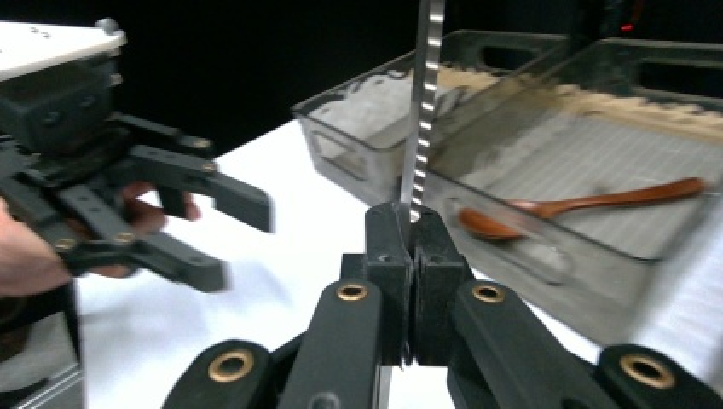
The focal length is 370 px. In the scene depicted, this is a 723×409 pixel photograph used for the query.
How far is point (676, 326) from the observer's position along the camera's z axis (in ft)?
0.681

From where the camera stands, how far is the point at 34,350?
115.9 centimetres

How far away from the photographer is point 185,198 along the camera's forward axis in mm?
245

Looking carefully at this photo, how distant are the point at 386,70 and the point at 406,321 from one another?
16.30 inches

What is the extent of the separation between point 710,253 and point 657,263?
0.127 metres

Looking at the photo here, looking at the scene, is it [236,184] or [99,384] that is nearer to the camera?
[236,184]

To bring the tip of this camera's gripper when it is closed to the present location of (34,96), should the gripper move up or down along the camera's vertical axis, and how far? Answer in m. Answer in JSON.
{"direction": "up", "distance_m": 0.057}

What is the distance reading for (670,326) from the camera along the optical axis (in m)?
0.208

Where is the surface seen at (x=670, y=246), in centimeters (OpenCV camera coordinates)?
(13.7, 1.9, 16.2)

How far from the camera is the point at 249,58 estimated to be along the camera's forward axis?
2.449ft

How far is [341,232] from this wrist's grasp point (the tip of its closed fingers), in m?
0.228

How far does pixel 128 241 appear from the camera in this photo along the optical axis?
169 millimetres

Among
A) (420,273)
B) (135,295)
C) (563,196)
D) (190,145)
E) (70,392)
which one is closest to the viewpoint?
(420,273)

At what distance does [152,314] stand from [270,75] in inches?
23.68

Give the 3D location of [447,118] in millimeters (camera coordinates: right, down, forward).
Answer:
(72, -71, 307)

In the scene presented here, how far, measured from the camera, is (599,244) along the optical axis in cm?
17.0

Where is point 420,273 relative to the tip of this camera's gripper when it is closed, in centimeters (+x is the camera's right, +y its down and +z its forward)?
(0.3, 0.8, -3.5)

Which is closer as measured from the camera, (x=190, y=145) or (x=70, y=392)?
(x=190, y=145)

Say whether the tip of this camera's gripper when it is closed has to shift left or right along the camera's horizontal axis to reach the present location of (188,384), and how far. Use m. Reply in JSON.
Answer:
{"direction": "left", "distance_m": 0.033}

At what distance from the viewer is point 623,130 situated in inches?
14.08

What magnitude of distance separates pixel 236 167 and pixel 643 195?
0.433m

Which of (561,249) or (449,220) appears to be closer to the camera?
(561,249)

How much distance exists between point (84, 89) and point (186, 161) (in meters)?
0.059

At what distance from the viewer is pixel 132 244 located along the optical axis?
169 mm

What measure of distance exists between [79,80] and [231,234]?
0.208 meters

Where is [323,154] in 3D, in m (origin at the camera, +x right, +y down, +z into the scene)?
(-0.039, -0.052, 0.385)

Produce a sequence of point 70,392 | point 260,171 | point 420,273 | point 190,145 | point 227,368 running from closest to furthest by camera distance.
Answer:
point 227,368 < point 420,273 < point 190,145 < point 260,171 < point 70,392
